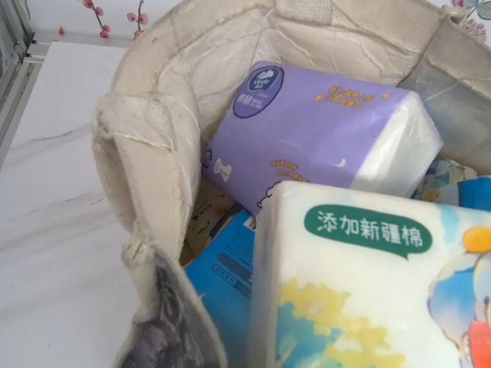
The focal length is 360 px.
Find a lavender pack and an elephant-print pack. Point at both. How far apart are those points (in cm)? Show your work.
Lavender pack: at (308, 133), depth ≈ 18.5 cm
Elephant-print pack: at (460, 339), depth ≈ 11.0 cm
Offset across the image ≈ 7.4 cm
Depth offset = 18.5 - 11.0 = 7.5 cm
Total distance = √(offset across the image² + depth offset²) = √(7.4² + 7.5²) = 10.5 cm
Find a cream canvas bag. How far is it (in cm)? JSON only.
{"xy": [330, 26], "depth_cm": 21.6}
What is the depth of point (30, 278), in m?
0.39
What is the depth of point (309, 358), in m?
0.10
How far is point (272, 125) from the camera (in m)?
0.20
